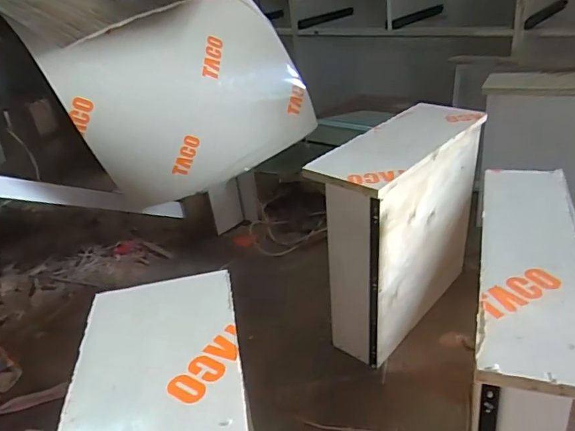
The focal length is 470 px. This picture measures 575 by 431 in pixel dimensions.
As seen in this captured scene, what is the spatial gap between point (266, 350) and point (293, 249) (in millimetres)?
483

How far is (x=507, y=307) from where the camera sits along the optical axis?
0.516 meters

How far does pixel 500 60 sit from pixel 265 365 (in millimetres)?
1390

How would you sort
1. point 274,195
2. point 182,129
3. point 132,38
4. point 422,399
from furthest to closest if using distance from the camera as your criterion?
point 274,195 > point 182,129 > point 132,38 > point 422,399

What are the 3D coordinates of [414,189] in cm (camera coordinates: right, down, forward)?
(26.2, -5.4, 95.0)

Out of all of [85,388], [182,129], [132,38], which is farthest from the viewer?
[182,129]

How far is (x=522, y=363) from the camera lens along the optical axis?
44.8cm

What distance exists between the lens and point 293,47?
243.7 cm

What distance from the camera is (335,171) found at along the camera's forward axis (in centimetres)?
87.6

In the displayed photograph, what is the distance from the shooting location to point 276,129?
141.5 cm

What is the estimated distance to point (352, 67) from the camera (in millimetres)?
2521

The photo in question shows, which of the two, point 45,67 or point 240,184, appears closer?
point 45,67

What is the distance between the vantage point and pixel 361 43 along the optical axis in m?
2.430

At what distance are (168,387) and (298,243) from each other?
1134 mm

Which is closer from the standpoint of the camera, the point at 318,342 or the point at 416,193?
the point at 416,193

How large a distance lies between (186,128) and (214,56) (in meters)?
0.212

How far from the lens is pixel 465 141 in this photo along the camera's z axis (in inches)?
42.67

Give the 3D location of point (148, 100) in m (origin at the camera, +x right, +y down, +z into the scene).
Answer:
(-0.347, -0.287, 1.169)

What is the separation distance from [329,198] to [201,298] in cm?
41.6

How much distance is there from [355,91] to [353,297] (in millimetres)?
1812

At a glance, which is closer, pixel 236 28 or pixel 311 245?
pixel 236 28

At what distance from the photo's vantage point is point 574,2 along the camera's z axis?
1930 mm

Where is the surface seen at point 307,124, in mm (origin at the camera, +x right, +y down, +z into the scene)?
(63, -285, 1465)
